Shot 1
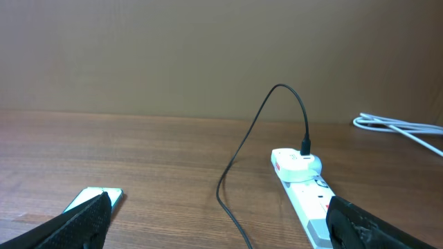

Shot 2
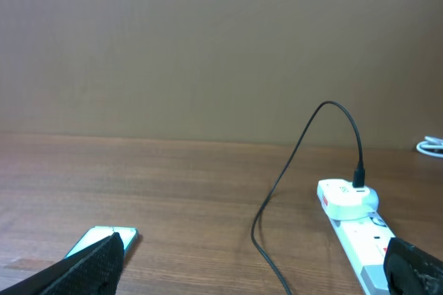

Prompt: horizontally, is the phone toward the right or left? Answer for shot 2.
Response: left

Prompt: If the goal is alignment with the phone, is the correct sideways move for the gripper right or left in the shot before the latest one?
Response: left

